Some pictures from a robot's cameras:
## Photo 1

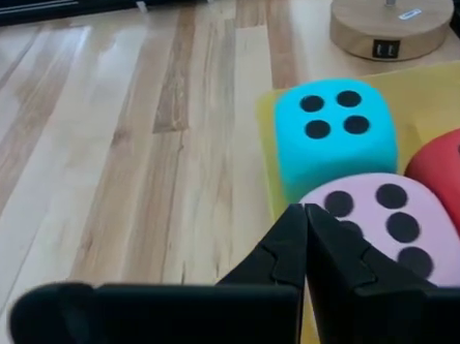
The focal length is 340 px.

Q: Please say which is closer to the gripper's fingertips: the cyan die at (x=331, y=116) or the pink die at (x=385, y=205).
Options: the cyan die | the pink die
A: the pink die
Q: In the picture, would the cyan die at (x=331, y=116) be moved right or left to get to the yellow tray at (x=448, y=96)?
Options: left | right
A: right
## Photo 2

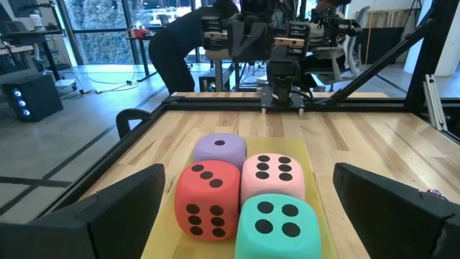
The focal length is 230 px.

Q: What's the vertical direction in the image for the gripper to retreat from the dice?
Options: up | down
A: up
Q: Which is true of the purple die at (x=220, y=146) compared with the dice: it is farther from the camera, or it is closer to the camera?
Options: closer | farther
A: farther
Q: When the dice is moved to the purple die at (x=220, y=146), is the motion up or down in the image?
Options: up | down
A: up
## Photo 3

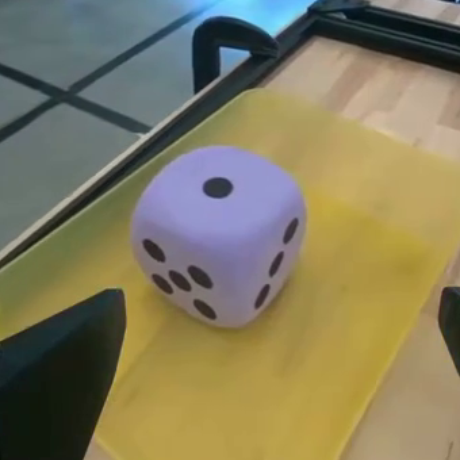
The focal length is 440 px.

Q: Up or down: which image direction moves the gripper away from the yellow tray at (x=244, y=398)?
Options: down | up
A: up
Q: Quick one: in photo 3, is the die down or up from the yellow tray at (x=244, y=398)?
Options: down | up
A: up
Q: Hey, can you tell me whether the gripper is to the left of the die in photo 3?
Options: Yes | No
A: No
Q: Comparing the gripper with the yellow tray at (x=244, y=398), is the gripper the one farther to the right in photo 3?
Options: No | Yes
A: Yes
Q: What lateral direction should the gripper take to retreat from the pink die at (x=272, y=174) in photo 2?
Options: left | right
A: left
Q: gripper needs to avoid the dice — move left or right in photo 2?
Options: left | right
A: left
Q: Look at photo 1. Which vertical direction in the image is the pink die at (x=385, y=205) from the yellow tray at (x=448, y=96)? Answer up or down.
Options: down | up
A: down
